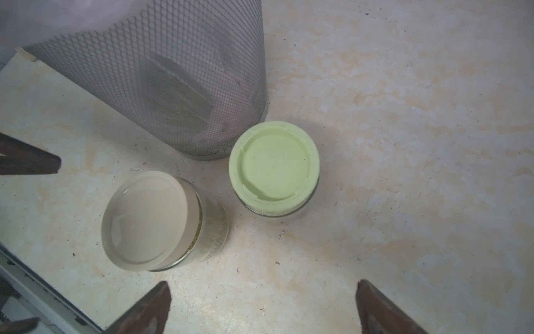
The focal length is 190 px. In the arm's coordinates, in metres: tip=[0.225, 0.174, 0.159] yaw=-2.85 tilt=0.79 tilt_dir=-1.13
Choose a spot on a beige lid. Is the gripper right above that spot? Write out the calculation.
Beige lid: pixel (153, 212)
Where the gripper would land: (282, 260)
Gap right in the image: about -0.099 m
Gap up in the image: about 0.039 m
Image right, in the arm's axes = (cos(yaw), sin(yaw)) = (cos(-2.85), sin(-2.85)) = (-0.958, -0.287)
Image up, in the arm's axes = (-sin(yaw), cos(yaw)) = (0.287, -0.958)
Move = gap right * image right + gap up * image up = -0.099 * (-0.958, -0.287) + 0.039 * (0.287, -0.958) = (0.106, -0.009) m
Goal = tip + move = (0.225, 0.174) + (0.106, -0.009) = (0.331, 0.165) m
Distance to move = sqrt(0.106^2 + (-0.009)^2) = 0.106 m
Lined up (within 0.02 m)? 0.106 >= 0.02, so no
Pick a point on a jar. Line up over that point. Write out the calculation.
Jar: pixel (273, 166)
Where the gripper would land: (282, 260)
Gap right in the image: about 0.000 m
Gap up in the image: about 0.076 m
Image right, in the arm's axes = (cos(yaw), sin(yaw)) = (cos(-2.85), sin(-2.85)) = (-0.958, -0.287)
Image up, in the arm's axes = (-sin(yaw), cos(yaw)) = (0.287, -0.958)
Move = gap right * image right + gap up * image up = 0.000 * (-0.958, -0.287) + 0.076 * (0.287, -0.958) = (0.022, -0.073) m
Goal = tip + move = (0.225, 0.174) + (0.022, -0.073) = (0.247, 0.101) m
Distance to move = sqrt(0.022^2 + (-0.073)^2) = 0.076 m
Lined up already (within 0.02 m)? 0.076 >= 0.02, so no
